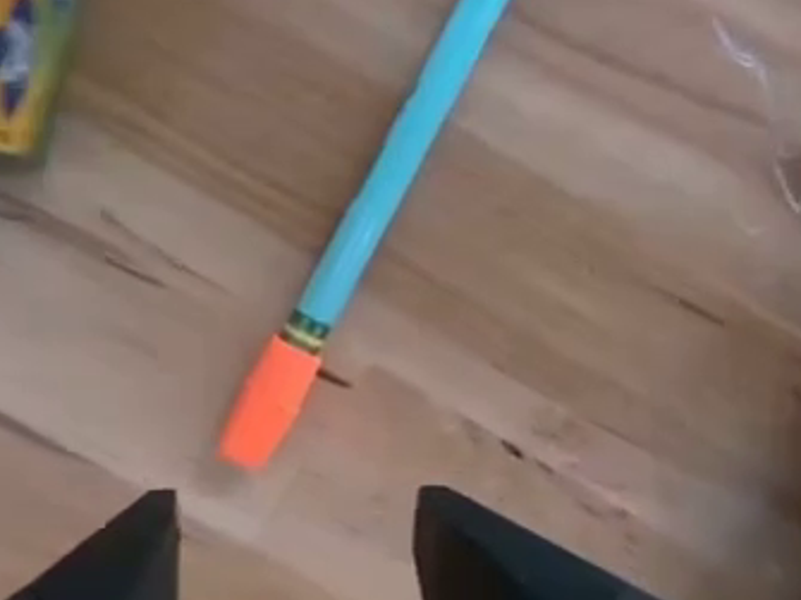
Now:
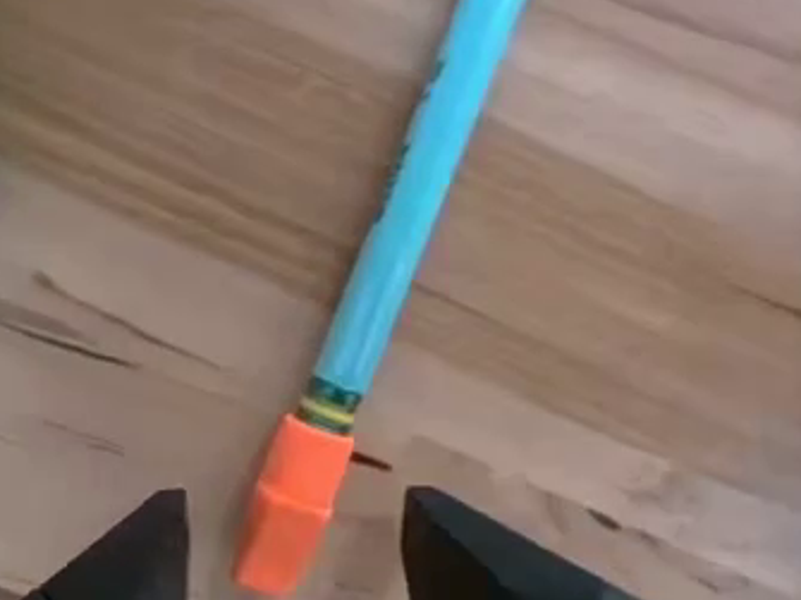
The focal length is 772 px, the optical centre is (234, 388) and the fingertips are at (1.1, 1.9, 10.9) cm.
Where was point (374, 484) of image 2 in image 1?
[335, 396]
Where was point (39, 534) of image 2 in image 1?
[82, 401]
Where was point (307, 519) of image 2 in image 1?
[280, 413]
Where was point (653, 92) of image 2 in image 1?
[589, 117]
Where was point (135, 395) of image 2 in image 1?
[165, 309]
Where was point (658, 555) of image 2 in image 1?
[553, 484]
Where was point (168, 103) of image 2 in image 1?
[211, 91]
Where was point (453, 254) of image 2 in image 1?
[413, 227]
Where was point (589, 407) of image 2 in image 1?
[509, 359]
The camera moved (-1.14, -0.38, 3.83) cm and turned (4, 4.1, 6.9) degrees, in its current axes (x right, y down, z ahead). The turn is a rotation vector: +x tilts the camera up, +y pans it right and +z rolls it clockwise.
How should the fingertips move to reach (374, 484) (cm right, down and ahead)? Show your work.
Match in image 1: (335, 396)
Lens distortion: small
Corrected for the turn = (335, 396) rotated by (-4, -4.1, -6.9) degrees = (283, 441)
Disparity in x = 283 − 374 = -91 px
Pixels from centre = 283 − 234 = 49 px
Depth = (focal length × move right − pixels from centre × move ahead) / disparity = (772 × (-1.14) − 49 × 3.83) / (-91) = (-880.08 − 187.67) / (-91) = -1067.75 / (-91) = 11.7 cm
Right of the camera = (x − centre x) × depth / focal length = (374 − 234) × 11.7 / 772 = 2.1 cm
Down from the camera = (y − centre y) × depth / focal length = (484 − 388) × 11.7 / 772 = 1.5 cm
Offset = (right, down, depth) − fingertips = (2.1, 1.5, 11.7) − (1.1, 1.9, 10.9) = (1.0, -0.4, 0.8) cm
Would closing now pinch that exact spot? maybe
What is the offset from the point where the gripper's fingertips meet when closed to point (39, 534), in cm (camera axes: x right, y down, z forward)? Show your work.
Match in image 1: (82, 401)
Lens distortion: small
Corrected for the turn = (82, 401) rotated by (-4, -4.1, -6.9) degrees = (29, 478)
Disparity in y = 478 − 534 = -56 px
Pixels from centre = 478 − 388 = 90 px
Depth = (focal length × move down − pixels from centre × move ahead) / disparity = (772 × (-0.38) − 90 × 3.83) / (-56) = (-293.36 − 344.7) / (-56) = -638.06 / (-56) = 11.4 cm
Right of the camera = (x − centre x) × depth / focal length = (39 − 234) × 11.4 / 772 = -2.9 cm
Down from the camera = (y − centre y) × depth / focal length = (534 − 388) × 11.4 / 772 = 2.2 cm
Offset = (right, down, depth) − fingertips = (-2.9, 2.2, 11.4) − (1.1, 1.9, 10.9) = (-4.0, 0.3, 0.5) cm
Would closing now pinch that exact spot? maybe
